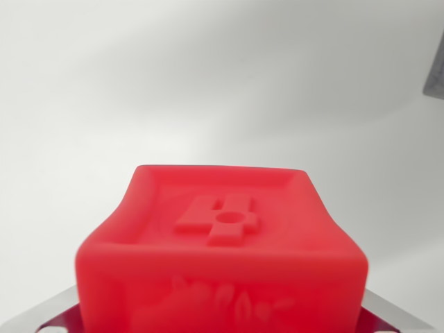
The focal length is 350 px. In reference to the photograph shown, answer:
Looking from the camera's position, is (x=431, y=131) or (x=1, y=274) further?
(x=1, y=274)

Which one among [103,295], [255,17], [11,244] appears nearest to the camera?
[103,295]

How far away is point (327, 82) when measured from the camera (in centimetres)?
22.5

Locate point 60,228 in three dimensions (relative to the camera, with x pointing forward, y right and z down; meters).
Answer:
(0.257, -0.121, 0.044)

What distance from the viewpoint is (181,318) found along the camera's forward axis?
74 millimetres

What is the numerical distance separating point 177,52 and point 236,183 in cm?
14.0

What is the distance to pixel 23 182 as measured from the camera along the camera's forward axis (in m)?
0.247

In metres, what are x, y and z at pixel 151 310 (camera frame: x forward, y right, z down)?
(0.074, -0.016, 0.030)

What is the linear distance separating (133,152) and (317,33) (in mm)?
142

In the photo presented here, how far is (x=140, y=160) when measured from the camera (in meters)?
0.242

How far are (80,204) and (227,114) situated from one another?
0.404 feet

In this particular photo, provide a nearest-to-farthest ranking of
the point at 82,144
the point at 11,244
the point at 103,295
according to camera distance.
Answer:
the point at 103,295, the point at 82,144, the point at 11,244

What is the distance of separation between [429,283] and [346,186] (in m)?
0.105

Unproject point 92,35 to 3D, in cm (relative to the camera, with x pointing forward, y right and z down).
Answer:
(21.8, -8.3, -8.1)

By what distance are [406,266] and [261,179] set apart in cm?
20.7

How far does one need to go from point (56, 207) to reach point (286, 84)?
0.182m

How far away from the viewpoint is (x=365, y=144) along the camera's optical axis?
0.236 meters

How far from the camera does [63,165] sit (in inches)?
9.58

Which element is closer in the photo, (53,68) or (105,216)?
(53,68)

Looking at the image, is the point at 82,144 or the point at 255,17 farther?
the point at 82,144

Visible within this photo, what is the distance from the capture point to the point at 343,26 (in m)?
0.216

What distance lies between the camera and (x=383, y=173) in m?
0.242

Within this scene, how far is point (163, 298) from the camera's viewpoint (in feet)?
0.237
